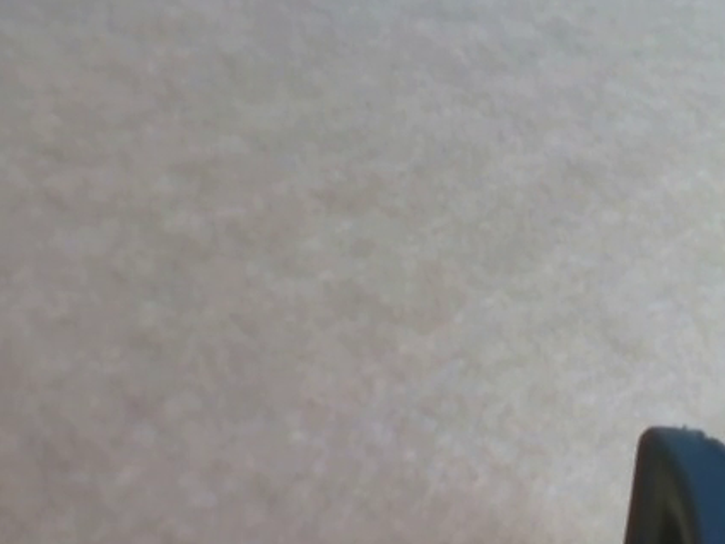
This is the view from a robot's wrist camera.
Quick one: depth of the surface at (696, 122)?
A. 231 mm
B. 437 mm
A
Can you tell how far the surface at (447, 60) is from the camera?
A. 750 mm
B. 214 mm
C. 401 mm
B
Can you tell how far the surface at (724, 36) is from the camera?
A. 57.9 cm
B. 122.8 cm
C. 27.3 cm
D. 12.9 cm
C
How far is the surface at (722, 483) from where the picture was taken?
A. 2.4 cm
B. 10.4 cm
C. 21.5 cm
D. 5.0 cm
B
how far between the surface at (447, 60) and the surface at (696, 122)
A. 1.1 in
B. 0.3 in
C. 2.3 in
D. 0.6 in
C
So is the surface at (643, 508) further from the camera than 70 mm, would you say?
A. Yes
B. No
A
